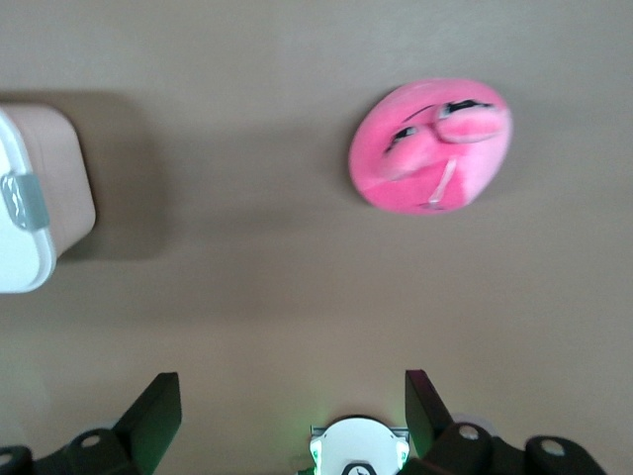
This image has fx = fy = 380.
### The plush would fall on which page of a book spread, right or left, if the image is printed mirrored?
A: left B: right
A

### Turning the image 90 degrees clockwise, in which half would the plush land, bottom or top?
A: bottom B: top
A

### If a loop walks image rows from top to bottom, which of the plush or the lid does it hit last?
A: the plush B: the lid
B

### Moving the lid which way, left or right, would make it less off-centre in the picture?
A: right B: left
A

